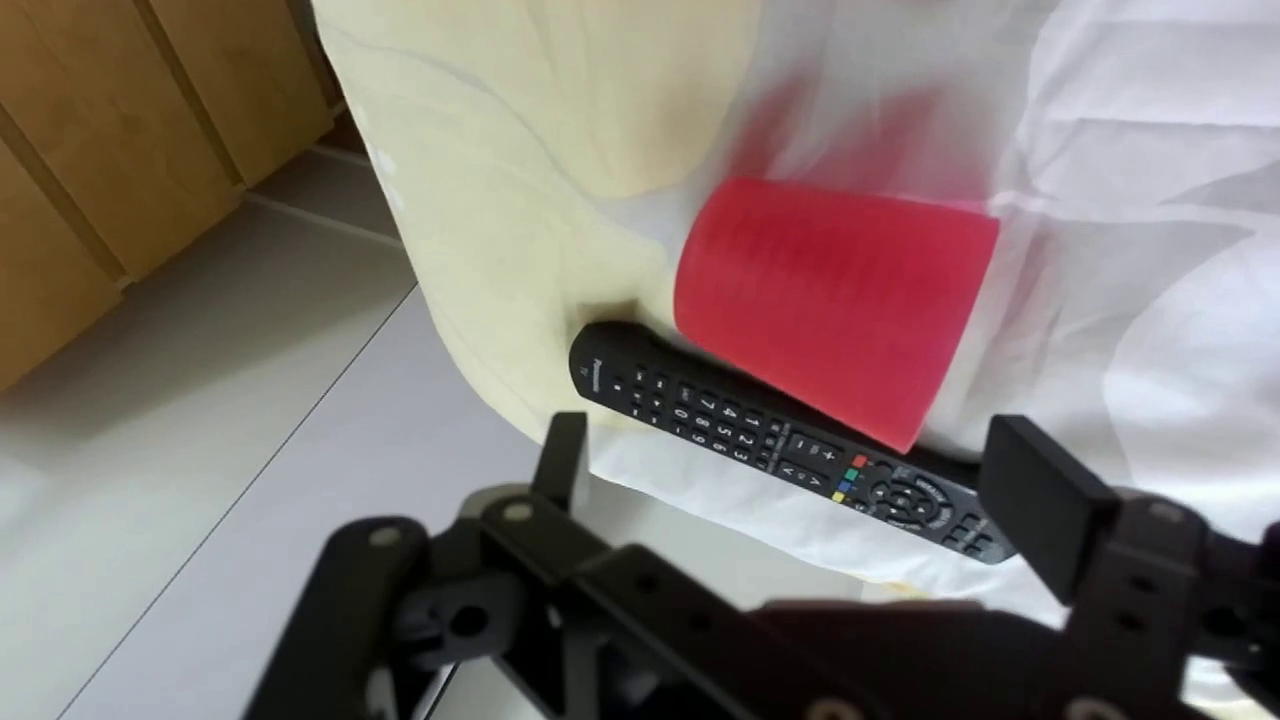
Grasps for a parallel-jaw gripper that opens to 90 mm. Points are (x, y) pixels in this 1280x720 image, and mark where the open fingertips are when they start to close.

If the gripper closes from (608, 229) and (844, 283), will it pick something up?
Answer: No

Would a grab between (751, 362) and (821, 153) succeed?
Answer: Yes

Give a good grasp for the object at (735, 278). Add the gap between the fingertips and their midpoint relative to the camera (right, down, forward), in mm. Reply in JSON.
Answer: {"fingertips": [[931, 429], [988, 201]], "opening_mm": 89, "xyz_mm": [91, -9, 216]}

